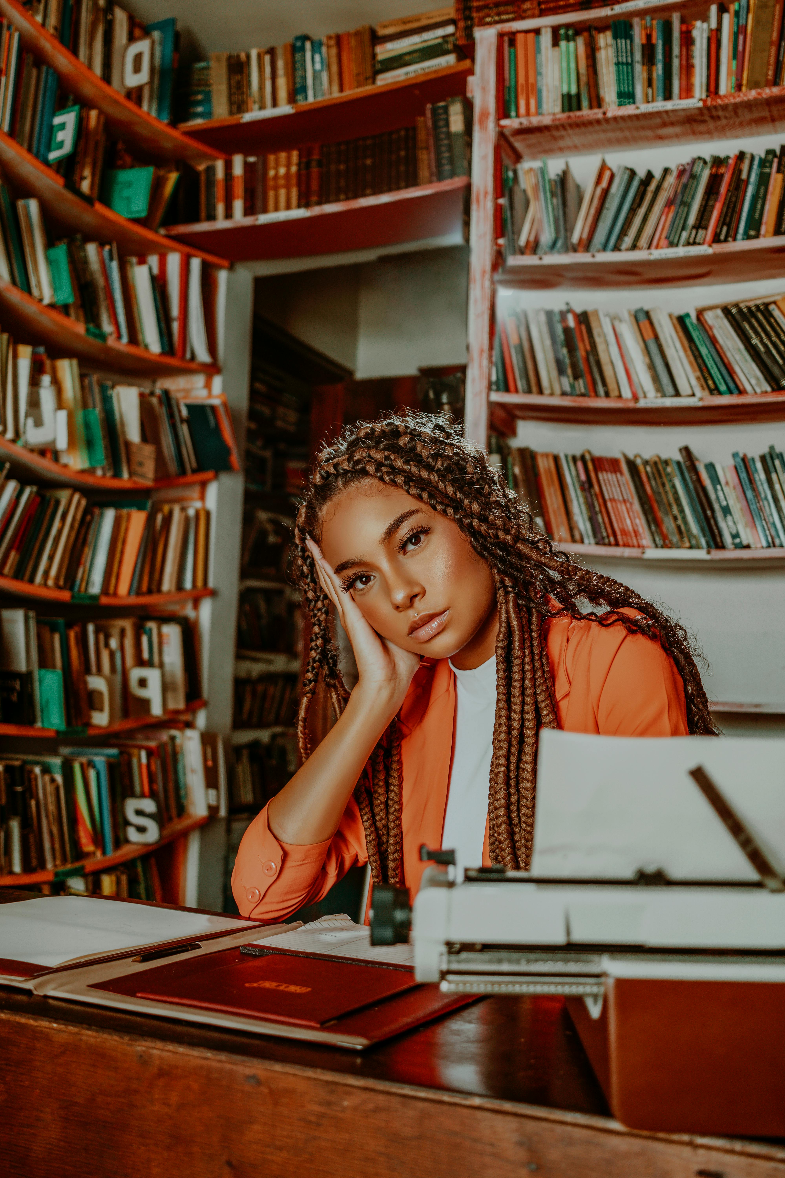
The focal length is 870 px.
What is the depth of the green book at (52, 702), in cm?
222.7
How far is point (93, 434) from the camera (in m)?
2.389
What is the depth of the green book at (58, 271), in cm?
231.8
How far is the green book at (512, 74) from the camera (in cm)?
245.7
